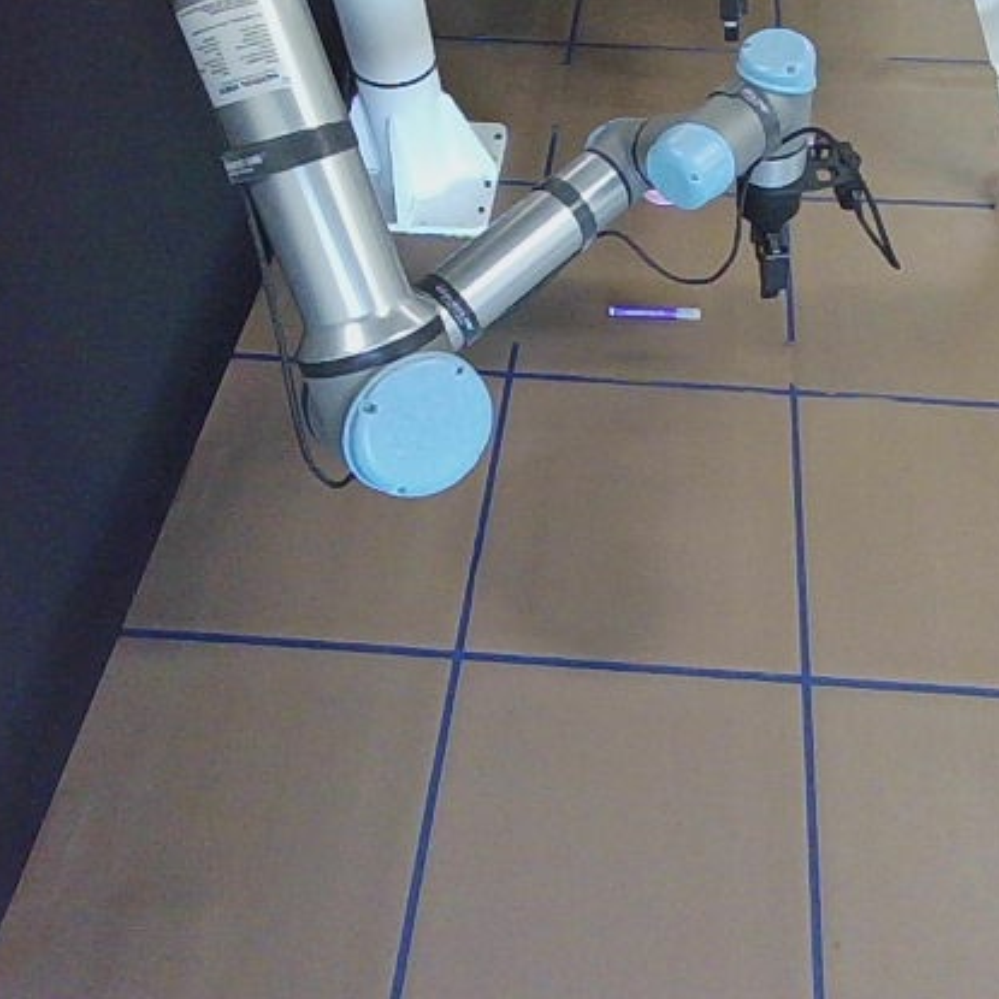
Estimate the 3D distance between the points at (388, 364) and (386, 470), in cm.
8.0
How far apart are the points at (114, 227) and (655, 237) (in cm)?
75.3
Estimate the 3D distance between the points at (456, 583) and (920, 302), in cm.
79.1
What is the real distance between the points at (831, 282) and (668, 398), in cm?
33.6
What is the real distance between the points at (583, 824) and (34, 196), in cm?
87.8
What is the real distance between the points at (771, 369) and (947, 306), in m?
0.30
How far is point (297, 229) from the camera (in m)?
0.63
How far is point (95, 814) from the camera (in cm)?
92.8
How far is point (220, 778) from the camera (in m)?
0.95
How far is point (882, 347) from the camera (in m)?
1.29
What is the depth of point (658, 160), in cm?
83.9
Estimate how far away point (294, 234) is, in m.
0.63
